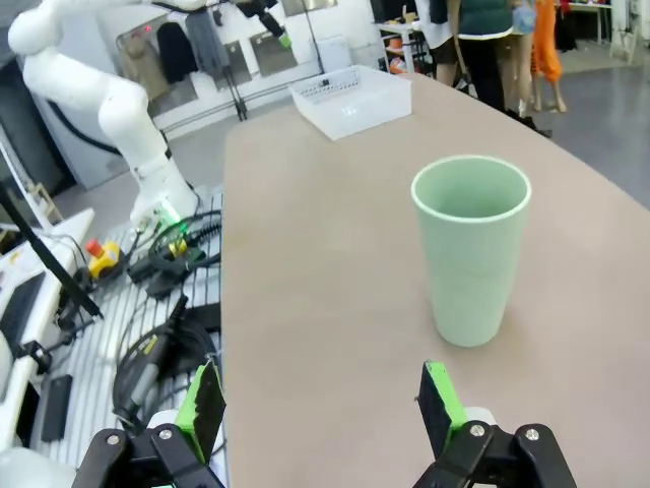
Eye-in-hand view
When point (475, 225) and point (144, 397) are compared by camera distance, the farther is point (144, 397).
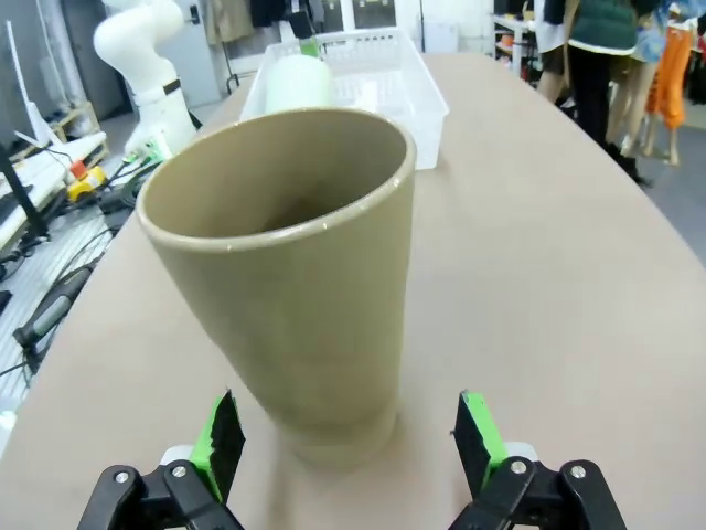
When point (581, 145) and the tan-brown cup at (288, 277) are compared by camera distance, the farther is point (581, 145).
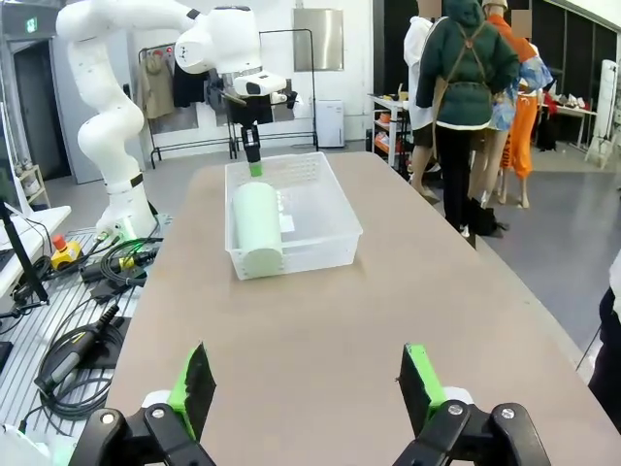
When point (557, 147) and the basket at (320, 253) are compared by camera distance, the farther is point (557, 147).
